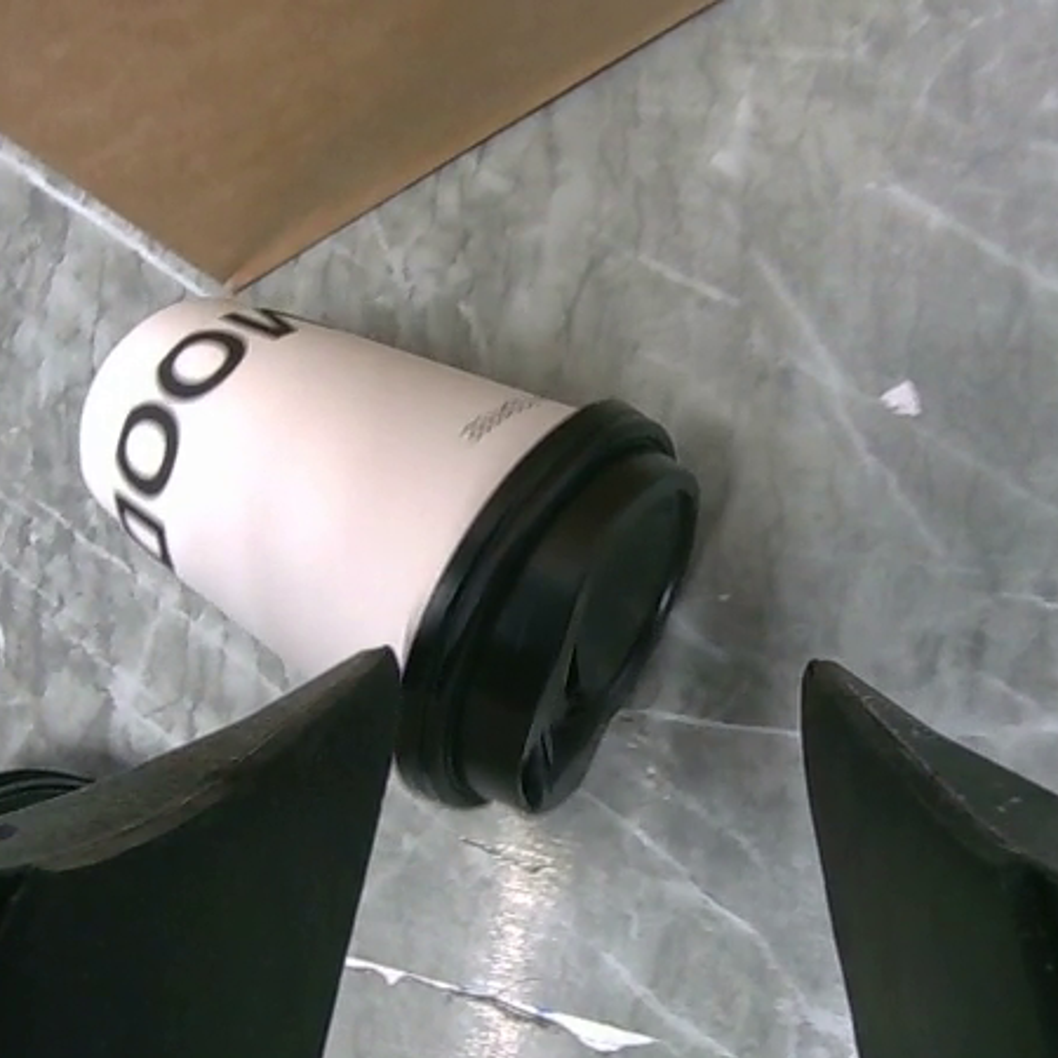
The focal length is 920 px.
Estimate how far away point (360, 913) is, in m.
0.24
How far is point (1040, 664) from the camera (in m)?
0.23
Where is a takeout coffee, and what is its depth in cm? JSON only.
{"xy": [351, 492], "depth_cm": 17.2}
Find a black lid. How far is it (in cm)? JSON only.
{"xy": [551, 600], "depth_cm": 16.6}
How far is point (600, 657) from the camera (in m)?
0.21
